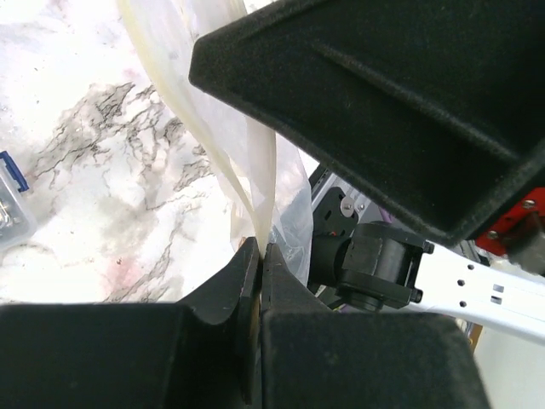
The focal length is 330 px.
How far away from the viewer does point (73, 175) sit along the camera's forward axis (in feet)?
0.867

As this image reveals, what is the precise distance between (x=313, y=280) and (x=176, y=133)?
0.223 meters

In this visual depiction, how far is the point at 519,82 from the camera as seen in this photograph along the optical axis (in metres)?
0.063

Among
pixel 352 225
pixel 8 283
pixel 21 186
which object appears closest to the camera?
pixel 21 186

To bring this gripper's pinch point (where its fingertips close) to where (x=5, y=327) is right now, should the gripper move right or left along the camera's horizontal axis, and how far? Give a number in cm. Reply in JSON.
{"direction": "left", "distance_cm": 2.0}

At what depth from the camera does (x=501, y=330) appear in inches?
11.30

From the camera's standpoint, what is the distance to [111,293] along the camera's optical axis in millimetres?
284

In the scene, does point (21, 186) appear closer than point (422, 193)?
No

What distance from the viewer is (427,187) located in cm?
8.0

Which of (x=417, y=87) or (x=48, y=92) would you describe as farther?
(x=48, y=92)

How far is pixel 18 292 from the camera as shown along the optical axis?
0.799 feet

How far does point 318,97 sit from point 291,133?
1.1 cm

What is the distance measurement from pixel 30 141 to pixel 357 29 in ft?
0.876

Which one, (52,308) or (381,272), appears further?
(381,272)

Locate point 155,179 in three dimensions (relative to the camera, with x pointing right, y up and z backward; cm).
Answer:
(-11.0, 2.7, -30.6)

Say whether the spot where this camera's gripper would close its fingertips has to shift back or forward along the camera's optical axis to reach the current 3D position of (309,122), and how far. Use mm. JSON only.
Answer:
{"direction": "back", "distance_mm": 66}

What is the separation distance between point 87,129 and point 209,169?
0.373 feet

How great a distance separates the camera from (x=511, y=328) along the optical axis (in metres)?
0.279

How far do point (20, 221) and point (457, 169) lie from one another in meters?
0.282

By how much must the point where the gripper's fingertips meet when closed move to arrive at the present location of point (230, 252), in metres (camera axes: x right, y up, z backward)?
(-0.041, -0.029, -0.210)

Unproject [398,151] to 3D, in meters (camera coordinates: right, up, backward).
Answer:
(0.029, 0.013, -0.078)

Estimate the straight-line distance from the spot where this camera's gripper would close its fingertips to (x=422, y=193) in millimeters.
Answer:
84

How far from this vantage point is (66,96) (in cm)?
26.0

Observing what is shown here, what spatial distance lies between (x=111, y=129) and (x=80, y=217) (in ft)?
0.255

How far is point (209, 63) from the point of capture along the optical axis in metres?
0.083

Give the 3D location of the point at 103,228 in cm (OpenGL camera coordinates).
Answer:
(-14.4, -1.7, -27.9)

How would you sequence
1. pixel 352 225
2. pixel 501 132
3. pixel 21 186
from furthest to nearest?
1. pixel 352 225
2. pixel 21 186
3. pixel 501 132
